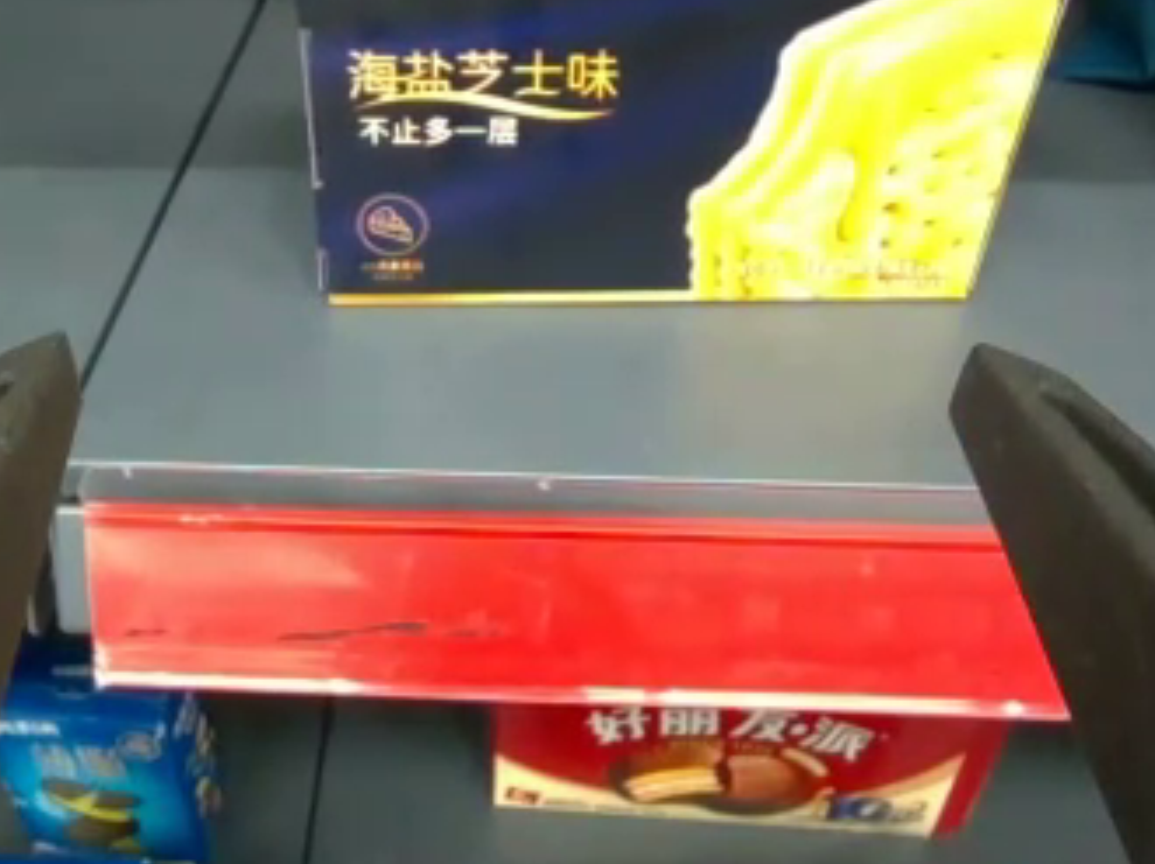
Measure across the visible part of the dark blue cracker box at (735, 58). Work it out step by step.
True size ≈ 17.0 cm
Endpoints: (307, 63), (1045, 56)
Size in the image = √((1045 − 307)² + (63 − 56)²) = 738 px
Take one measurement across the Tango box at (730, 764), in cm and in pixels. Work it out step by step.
True size ≈ 25.5 cm
Endpoints: (496, 751), (982, 779)
Size in the image = √((982 − 496)² + (779 − 751)²) = 487 px
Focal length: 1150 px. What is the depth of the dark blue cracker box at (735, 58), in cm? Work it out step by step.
Distance = focal length × true size / size in the image = 1150 × 17.0 / 738 = 26.5 cm
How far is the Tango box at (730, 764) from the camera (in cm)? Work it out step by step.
Distance = focal length × true size / size in the image = 1150 × 25.5 / 487 = 60.2 cm
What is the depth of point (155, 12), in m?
0.44
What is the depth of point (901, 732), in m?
0.58
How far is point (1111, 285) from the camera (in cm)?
29.9
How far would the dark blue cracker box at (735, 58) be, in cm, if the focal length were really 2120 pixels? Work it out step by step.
Distance = focal length × true size / size in the image = 2120 × 17.0 / 738 = 48.8 cm
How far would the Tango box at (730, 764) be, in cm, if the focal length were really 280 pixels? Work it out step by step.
Distance = focal length × true size / size in the image = 280 × 25.5 / 487 = 14.7 cm
